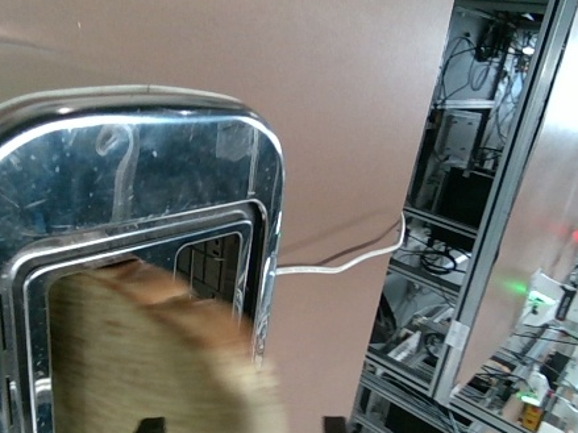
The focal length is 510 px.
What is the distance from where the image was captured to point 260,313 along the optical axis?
0.25 meters

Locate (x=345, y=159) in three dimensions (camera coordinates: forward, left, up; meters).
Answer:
(0.612, -0.066, 0.066)

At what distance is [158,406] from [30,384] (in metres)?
0.04

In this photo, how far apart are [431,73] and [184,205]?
0.60 metres

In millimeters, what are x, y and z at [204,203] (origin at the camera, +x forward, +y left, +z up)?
(198, 33, 5)

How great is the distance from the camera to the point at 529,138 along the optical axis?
1195 mm

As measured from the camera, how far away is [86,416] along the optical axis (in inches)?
7.18

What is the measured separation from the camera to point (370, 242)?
2.408 ft

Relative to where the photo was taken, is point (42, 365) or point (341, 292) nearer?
point (42, 365)

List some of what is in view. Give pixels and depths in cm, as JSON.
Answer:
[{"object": "toaster", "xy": [117, 175], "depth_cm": 16.5}]

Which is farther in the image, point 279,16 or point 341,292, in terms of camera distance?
point 341,292

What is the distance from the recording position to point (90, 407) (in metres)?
0.18

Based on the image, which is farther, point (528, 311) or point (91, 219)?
point (528, 311)

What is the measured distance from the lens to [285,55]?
18.75 inches

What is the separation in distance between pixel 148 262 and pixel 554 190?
1.62m

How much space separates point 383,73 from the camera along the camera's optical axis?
0.62 metres

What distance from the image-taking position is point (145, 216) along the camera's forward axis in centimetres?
17.8
